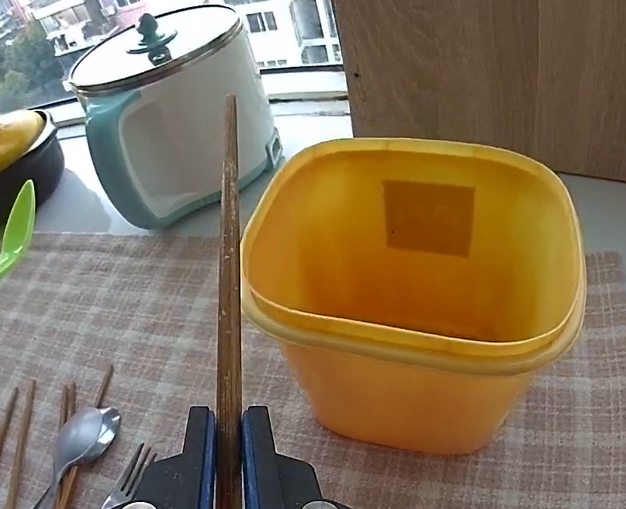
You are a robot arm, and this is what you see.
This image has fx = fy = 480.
If you stretched a string from the spot at [1, 478] straight to the metal spoon at pixel [83, 441], how long would it be? Round it.
approximately 9 centimetres
distance camera the cloth at pixel [587, 480]
Round it.
approximately 23 centimetres
distance from camera to the metal spoon at pixel [83, 441]? Round it.
approximately 28 centimetres
The spot at [228, 431] vs the spot at [291, 360]: is the first one nearer the camera? (Y/N)
Y
Tell me the distance from the viewpoint to the spot at [1, 478]. Round it.
approximately 27 centimetres
Which lies at a shorter distance from the camera: the spot at [611, 225] or the spot at [268, 468]?
the spot at [268, 468]
What's the camera's distance to the spot at [467, 133]? Round it.
approximately 41 centimetres
